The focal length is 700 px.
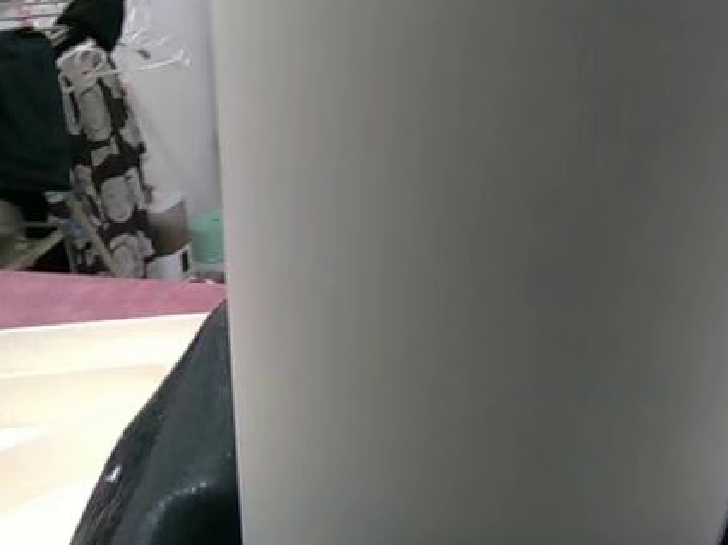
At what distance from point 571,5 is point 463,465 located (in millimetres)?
41

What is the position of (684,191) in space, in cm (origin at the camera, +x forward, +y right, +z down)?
(5.8, 2.6, -0.7)

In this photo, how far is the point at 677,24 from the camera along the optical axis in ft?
0.174

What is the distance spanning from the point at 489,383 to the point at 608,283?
13 millimetres

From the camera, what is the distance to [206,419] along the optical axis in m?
0.067

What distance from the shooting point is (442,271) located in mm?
60

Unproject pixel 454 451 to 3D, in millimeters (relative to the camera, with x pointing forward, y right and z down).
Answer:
(65, 8, 16)

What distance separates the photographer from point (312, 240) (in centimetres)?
6.2

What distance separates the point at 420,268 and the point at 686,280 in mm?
23

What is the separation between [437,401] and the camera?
64 mm

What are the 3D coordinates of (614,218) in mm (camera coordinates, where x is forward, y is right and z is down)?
(58, 21, -5)

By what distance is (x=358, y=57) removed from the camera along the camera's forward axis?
0.056 meters

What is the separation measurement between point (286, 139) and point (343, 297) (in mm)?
15

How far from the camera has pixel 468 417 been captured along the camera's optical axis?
0.064m

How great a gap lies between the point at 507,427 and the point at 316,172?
0.094 ft

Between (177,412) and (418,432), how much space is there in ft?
0.076

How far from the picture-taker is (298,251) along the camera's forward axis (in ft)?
0.206

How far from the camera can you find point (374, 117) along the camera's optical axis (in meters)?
0.058
